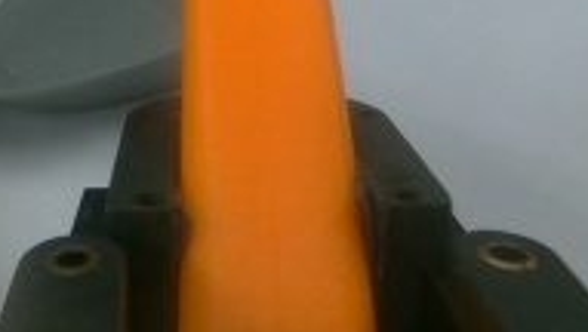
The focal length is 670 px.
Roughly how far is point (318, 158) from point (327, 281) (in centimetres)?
1.5

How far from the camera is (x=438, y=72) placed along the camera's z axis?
0.834 ft

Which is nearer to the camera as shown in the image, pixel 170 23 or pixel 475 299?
pixel 475 299

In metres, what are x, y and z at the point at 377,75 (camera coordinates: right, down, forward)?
(0.030, -0.035, 0.258)

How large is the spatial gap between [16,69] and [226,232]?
0.837 ft

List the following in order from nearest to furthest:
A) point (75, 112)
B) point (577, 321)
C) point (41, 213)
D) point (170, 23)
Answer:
point (577, 321)
point (41, 213)
point (75, 112)
point (170, 23)

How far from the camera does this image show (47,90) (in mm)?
246

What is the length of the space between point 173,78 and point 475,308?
0.703 ft

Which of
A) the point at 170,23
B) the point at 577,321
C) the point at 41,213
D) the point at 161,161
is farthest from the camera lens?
the point at 170,23

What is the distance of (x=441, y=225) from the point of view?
8.1 centimetres

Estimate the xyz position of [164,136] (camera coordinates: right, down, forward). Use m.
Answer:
(-0.019, -0.004, 0.094)

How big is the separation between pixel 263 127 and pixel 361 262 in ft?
0.07

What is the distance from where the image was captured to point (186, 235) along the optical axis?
81 millimetres

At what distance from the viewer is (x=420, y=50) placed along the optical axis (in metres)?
0.26

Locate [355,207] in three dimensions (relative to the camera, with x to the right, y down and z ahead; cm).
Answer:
(0.7, 0.5, 8.4)

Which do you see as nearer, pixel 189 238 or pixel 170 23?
pixel 189 238

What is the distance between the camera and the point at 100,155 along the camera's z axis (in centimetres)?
25.4

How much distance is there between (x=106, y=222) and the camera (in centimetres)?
7.7

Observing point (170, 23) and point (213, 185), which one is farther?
point (170, 23)

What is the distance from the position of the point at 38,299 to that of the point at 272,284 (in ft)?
0.09

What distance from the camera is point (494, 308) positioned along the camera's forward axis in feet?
0.22

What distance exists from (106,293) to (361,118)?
0.05 m

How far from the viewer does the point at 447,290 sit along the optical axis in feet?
0.24
